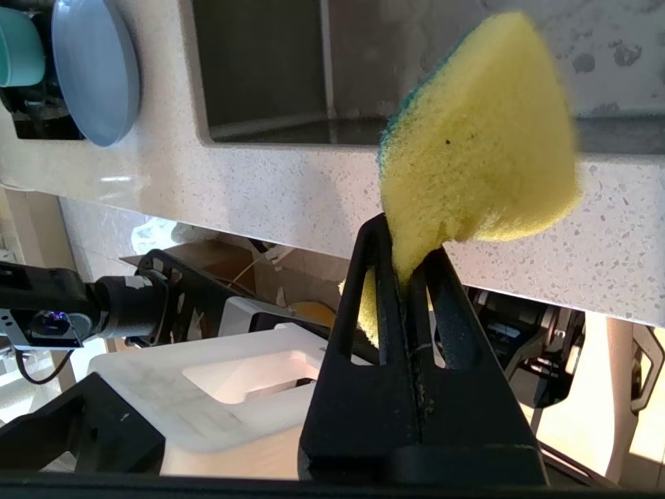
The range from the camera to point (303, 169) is 42.6cm.
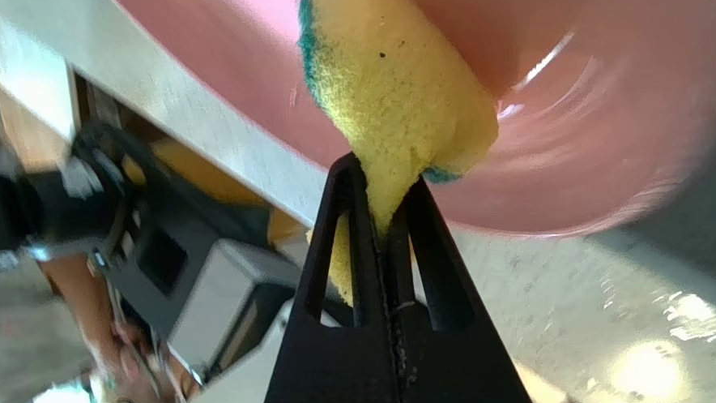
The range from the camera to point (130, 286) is 53.9cm.
